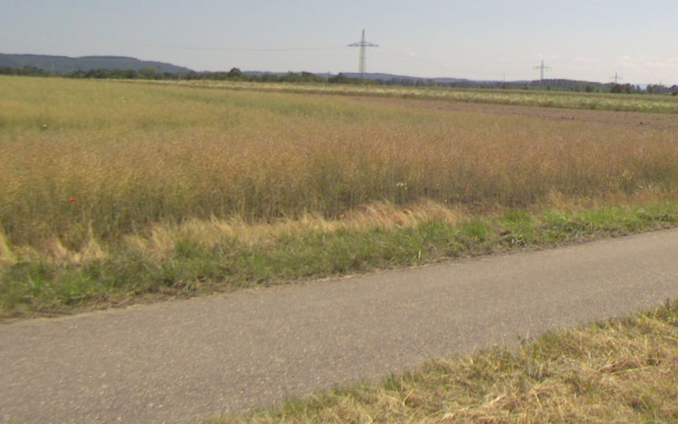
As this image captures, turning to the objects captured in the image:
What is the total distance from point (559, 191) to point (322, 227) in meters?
4.79

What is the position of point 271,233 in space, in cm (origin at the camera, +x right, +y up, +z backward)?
(-78, -23, -987)

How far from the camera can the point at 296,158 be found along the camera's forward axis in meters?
10.7

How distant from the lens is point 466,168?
12322 millimetres

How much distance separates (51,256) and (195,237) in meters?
1.45

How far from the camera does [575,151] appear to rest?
13.6 m

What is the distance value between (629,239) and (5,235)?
7588 millimetres

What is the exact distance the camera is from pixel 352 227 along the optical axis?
403 inches

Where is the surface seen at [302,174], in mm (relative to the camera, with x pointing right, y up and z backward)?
(-458, 471, -10663)

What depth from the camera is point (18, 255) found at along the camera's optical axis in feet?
27.6

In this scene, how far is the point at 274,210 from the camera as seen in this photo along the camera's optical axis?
11.6 m

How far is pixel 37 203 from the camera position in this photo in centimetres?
959

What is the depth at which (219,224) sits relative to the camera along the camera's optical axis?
9585 millimetres

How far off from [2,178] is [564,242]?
6.64 metres

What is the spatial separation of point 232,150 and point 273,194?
6.62 ft

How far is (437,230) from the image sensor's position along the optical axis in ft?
32.9

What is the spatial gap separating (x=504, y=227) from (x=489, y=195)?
1.84 metres

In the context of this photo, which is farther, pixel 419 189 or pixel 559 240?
pixel 419 189

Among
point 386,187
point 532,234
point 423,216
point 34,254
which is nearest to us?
point 34,254

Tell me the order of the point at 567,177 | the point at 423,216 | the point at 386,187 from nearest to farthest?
1. the point at 423,216
2. the point at 386,187
3. the point at 567,177

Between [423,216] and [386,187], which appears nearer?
[423,216]

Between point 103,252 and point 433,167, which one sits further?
point 433,167

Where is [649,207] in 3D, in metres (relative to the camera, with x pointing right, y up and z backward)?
(5.01, 0.02, -12.45)
